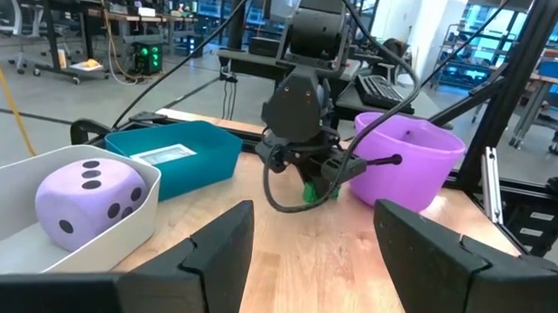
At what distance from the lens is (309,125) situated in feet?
1.05

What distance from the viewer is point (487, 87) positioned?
53.2 centimetres

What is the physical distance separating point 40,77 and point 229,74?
4.04m

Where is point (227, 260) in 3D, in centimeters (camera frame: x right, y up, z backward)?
(-1.3, -2.6, -7.4)

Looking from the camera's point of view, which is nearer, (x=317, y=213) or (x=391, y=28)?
(x=317, y=213)

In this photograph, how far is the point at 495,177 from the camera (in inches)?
21.69

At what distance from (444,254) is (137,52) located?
511.0 centimetres

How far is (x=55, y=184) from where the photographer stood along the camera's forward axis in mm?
294

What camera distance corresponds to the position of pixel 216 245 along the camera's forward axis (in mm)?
70

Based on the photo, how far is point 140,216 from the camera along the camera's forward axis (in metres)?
0.32

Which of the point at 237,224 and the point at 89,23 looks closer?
the point at 237,224

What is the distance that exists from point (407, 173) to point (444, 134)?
13.8 cm

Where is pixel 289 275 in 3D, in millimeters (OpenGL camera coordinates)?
(12, -138, -337)

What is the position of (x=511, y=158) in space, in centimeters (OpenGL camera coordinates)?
(266.8, -2.1, -326.3)

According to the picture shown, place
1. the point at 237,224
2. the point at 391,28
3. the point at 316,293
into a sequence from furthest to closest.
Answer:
the point at 391,28 > the point at 316,293 > the point at 237,224

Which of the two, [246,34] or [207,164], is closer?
[207,164]

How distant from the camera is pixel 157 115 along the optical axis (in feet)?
2.24

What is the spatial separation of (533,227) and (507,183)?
10.6 cm

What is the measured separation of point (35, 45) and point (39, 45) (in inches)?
1.93

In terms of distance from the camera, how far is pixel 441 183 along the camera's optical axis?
1.495ft

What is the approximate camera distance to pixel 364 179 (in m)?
0.48

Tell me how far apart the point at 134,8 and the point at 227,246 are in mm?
5140

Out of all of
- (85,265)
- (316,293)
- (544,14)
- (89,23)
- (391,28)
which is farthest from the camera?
(391,28)
